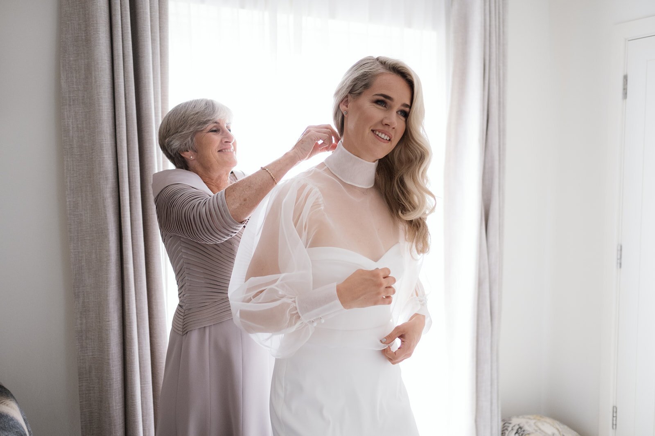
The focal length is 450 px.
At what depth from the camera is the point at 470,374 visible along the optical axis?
8.63ft

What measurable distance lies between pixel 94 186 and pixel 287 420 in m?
1.24

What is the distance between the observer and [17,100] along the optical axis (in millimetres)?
1874

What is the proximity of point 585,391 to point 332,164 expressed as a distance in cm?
243

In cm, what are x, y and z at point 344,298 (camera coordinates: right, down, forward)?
(4, 21, 115)

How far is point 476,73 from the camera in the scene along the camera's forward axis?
255 centimetres

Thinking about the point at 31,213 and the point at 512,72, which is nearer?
the point at 31,213

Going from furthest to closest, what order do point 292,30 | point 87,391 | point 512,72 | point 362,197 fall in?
point 512,72 > point 292,30 > point 87,391 > point 362,197

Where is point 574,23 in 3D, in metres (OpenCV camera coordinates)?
(1.53, -1.21, 2.80)

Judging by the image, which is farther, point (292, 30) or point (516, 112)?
point (516, 112)

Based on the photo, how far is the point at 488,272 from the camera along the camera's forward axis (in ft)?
8.66

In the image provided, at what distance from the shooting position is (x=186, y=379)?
1470 mm

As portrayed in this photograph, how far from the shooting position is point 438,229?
2.69 meters

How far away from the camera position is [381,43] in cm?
247

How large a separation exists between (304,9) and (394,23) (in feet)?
1.74

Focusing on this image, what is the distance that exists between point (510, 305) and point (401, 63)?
7.01 feet

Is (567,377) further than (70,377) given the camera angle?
Yes

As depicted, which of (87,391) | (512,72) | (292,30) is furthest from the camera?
(512,72)

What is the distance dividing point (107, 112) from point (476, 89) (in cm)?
190

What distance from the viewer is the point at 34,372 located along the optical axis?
1935 millimetres

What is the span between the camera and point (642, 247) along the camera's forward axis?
2.48m

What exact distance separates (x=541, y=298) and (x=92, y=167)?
9.13ft

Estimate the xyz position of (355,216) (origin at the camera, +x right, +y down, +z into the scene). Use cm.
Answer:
(9, 0, 137)
